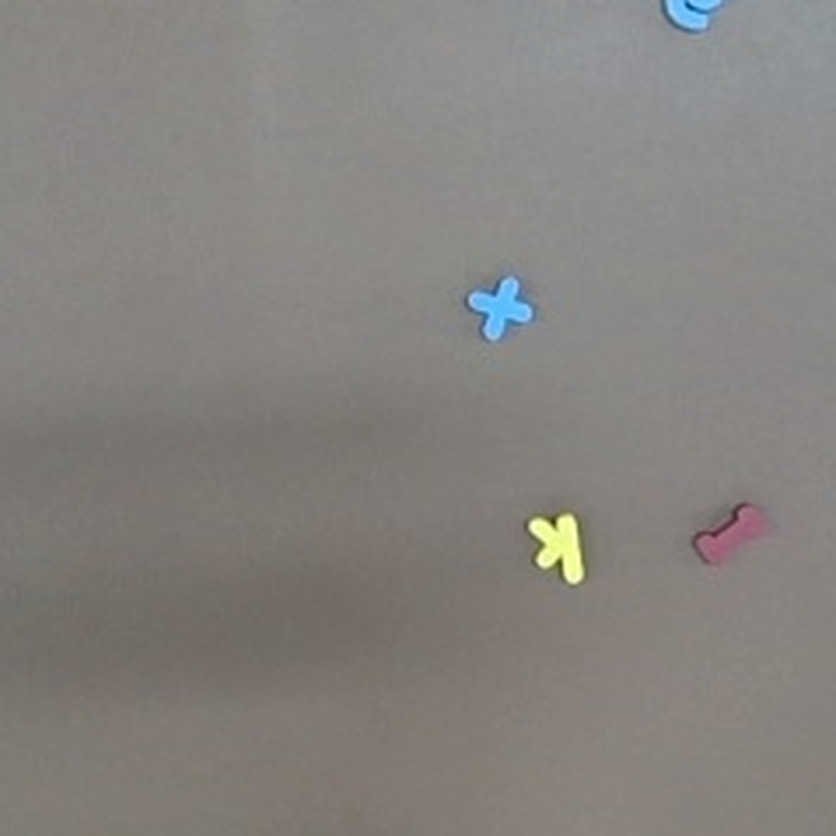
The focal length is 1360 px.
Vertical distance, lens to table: 63 cm
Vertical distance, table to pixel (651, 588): 0 cm
